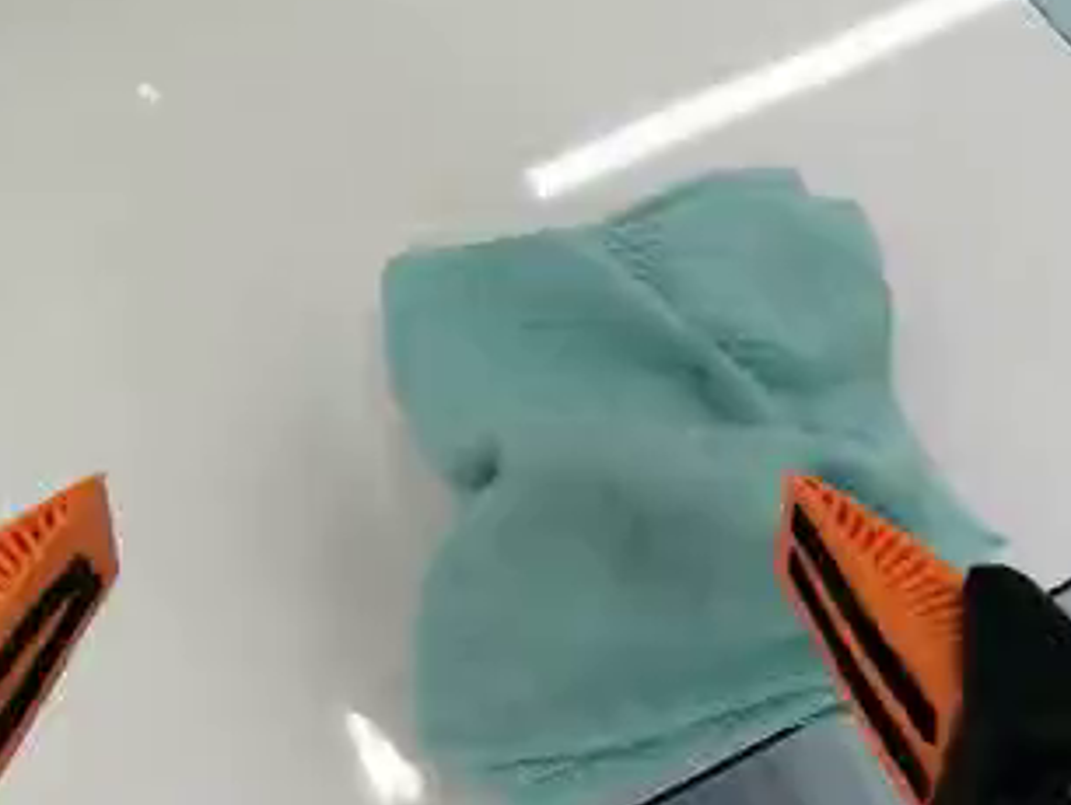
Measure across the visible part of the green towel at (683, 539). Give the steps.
True span ≈ 17.6 cm
Endpoints: (602, 223), (737, 745)
Span in pixels = √((737 − 602)² + (745 − 223)²) = 539 px
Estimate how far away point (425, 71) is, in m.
0.374
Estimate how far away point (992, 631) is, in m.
0.116
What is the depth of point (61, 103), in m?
0.385
